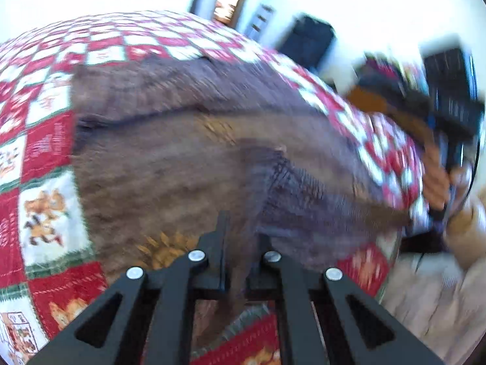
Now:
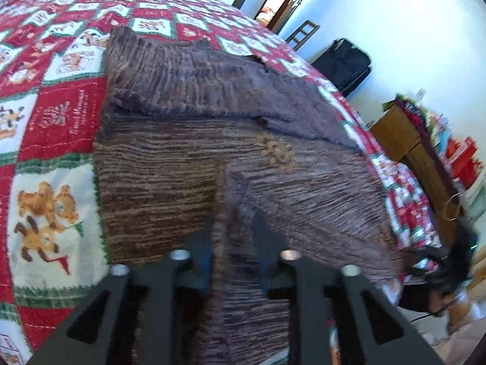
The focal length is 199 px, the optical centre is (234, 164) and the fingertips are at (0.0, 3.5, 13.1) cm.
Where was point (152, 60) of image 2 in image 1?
[106, 85]
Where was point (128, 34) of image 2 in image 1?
[84, 70]
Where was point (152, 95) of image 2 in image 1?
[107, 112]
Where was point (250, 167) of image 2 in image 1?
[189, 146]
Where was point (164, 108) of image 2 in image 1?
[117, 119]
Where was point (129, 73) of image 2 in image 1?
[87, 101]
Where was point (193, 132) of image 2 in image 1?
[142, 130]
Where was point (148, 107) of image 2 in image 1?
[105, 121]
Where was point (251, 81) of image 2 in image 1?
[193, 78]
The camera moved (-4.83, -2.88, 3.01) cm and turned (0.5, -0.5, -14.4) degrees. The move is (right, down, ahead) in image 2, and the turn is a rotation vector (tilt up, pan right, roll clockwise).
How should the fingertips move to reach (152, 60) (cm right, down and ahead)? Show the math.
Same point in image 1: (106, 85)
Lens distortion: too large to triangulate
Estimated depth ≈ 17.9 cm
Right of the camera ≈ -8.7 cm
Down from the camera ≈ -11.1 cm
Offset = (right, down, depth) - fingertips = (-8.7, -11.1, 17.9) - (0.0, 3.5, 13.1) = (-8.7, -14.6, 4.8) cm
Between the fingers? no
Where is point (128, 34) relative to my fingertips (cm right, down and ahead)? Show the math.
Same point in image 1: (84, 70)
Lens distortion: too large to triangulate
Estimated depth ≈ 18.1 cm
Right of the camera ≈ -13.1 cm
Down from the camera ≈ -16.1 cm
Offset = (right, down, depth) - fingertips = (-13.1, -16.1, 18.1) - (0.0, 3.5, 13.1) = (-13.1, -19.6, 5.0) cm
Between the fingers? no
